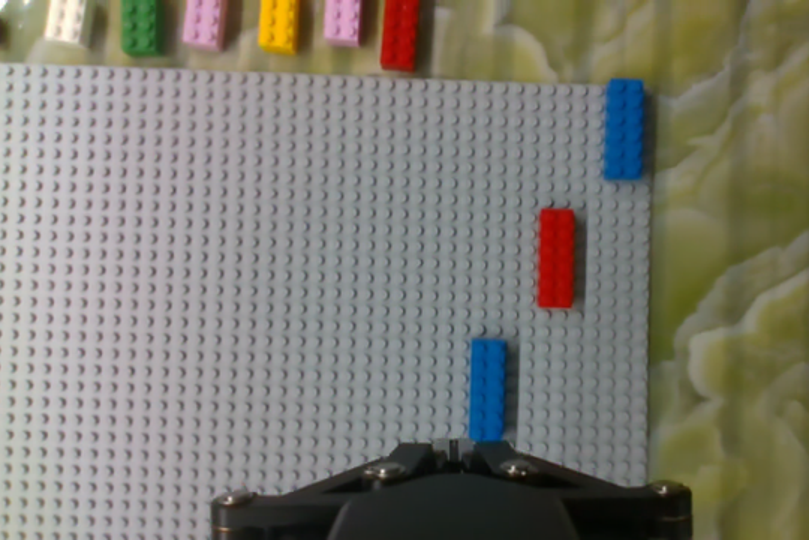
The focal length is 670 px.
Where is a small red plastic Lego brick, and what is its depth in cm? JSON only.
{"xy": [556, 230], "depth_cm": 32.3}
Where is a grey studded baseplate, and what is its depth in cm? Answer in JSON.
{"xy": [259, 233], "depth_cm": 32.8}
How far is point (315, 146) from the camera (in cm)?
33.0
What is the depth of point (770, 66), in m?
0.341
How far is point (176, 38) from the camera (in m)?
0.331
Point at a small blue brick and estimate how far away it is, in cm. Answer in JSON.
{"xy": [626, 90], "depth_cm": 32.5}
